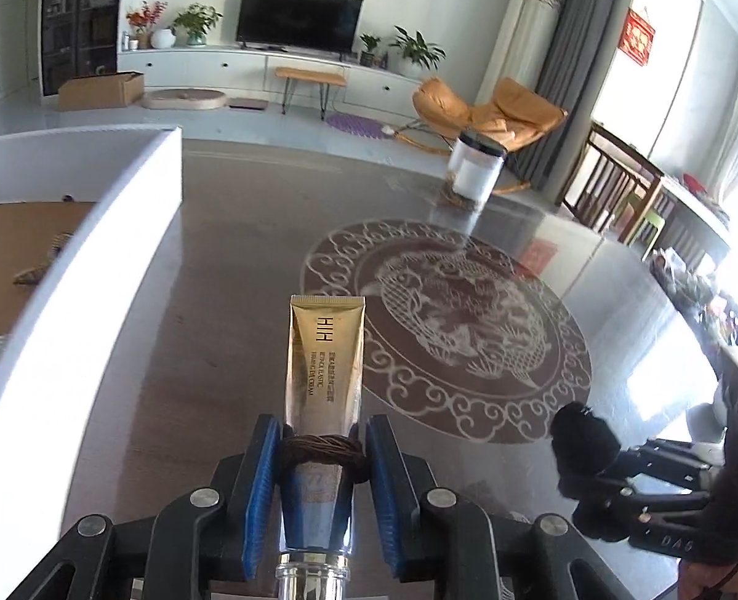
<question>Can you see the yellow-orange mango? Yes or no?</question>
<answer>No.</answer>
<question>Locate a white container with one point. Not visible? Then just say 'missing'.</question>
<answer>(82, 273)</answer>
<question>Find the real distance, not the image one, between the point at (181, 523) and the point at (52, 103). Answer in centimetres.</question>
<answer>368.0 cm.</answer>
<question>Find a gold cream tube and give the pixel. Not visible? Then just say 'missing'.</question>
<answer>(326, 359)</answer>
